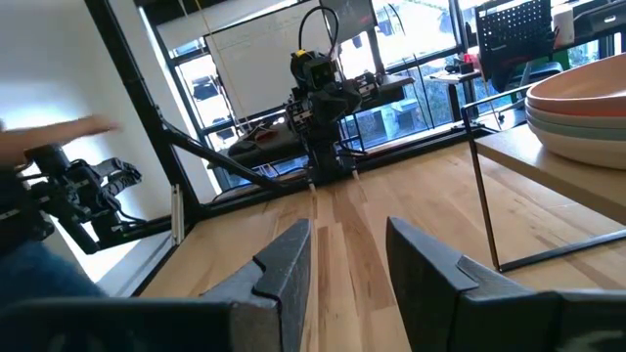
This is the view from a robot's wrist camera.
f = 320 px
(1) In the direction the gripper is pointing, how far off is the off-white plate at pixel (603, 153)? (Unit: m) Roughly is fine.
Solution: 0.08 metres
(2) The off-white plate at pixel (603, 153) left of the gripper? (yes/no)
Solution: no
